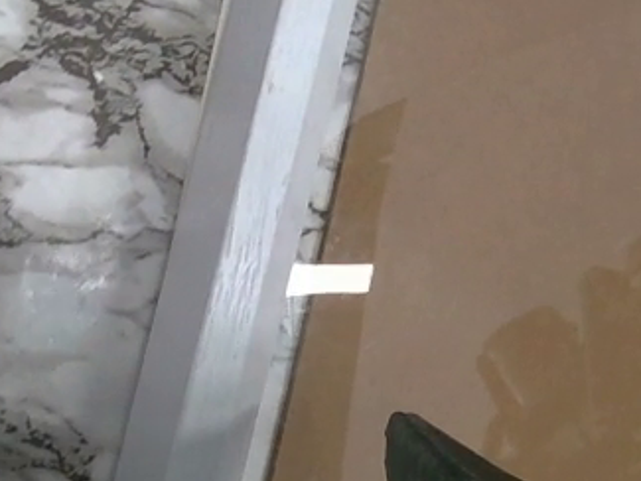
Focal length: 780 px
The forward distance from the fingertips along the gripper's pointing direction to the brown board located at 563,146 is 10.3 cm.
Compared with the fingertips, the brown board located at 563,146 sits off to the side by 10.8 cm right.
